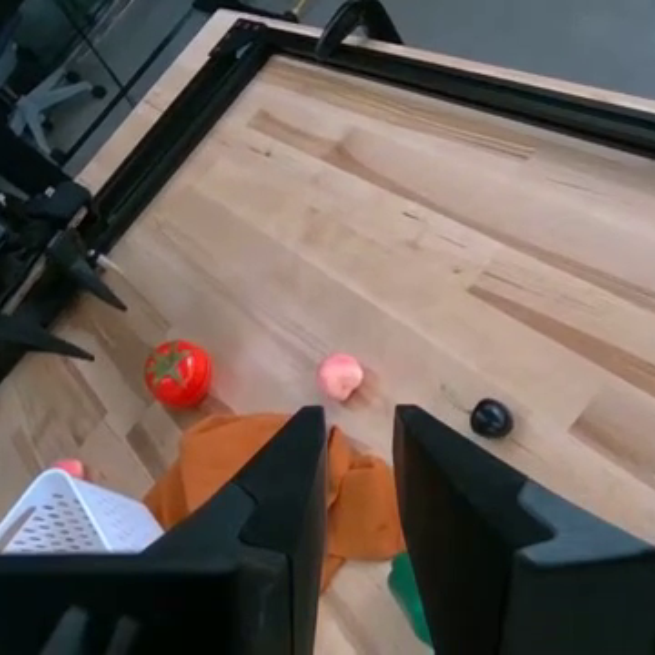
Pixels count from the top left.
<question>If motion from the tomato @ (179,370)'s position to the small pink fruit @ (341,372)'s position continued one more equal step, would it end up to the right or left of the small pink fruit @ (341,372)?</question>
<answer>right</answer>
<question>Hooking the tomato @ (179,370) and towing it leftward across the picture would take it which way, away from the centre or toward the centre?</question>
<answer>away from the centre</answer>
